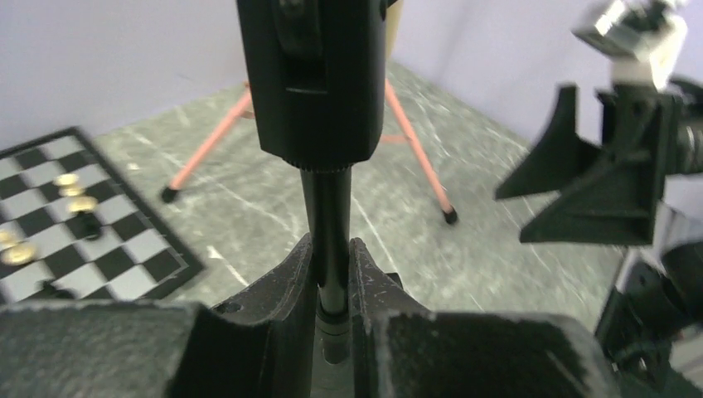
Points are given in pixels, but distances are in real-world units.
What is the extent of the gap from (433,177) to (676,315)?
336 millimetres

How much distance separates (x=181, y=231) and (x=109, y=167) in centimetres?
14.1

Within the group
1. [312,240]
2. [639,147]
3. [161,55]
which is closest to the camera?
[312,240]

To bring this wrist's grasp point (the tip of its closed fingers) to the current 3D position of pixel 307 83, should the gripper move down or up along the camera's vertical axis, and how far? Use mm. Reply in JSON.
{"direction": "up", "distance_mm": 41}

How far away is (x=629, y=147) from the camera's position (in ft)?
0.746

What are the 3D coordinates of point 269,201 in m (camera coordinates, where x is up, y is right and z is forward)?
(-0.001, -0.116, 0.515)

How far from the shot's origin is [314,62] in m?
0.070

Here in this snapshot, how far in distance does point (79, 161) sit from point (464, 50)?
0.722m

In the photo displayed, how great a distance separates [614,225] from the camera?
0.252 meters

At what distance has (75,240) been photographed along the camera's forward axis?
0.405m

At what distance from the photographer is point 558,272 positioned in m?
0.520

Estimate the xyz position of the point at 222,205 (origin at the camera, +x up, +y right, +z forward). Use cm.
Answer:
(-0.5, -17.8, 49.7)

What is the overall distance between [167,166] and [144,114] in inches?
5.01

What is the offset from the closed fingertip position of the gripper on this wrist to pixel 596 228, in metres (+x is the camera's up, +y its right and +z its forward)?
(-0.002, 0.183, 0.106)

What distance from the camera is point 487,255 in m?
0.519

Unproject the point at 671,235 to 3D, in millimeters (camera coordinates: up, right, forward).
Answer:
(-58, 555, 613)

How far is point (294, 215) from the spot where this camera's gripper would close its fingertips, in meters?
0.366

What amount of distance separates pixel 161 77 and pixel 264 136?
0.593 meters

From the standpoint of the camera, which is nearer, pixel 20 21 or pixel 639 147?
pixel 639 147

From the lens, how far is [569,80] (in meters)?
0.658

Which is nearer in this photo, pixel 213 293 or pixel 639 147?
pixel 639 147

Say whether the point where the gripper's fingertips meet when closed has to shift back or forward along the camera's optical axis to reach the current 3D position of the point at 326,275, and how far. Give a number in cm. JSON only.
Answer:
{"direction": "back", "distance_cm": 2.8}

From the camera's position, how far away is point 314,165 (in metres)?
0.085

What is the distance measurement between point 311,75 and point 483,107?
2.636ft

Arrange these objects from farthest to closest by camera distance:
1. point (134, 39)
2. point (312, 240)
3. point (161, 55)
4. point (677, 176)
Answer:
point (161, 55) > point (134, 39) > point (677, 176) > point (312, 240)

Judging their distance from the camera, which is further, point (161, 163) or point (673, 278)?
point (161, 163)

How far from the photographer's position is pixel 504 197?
1.163 ft
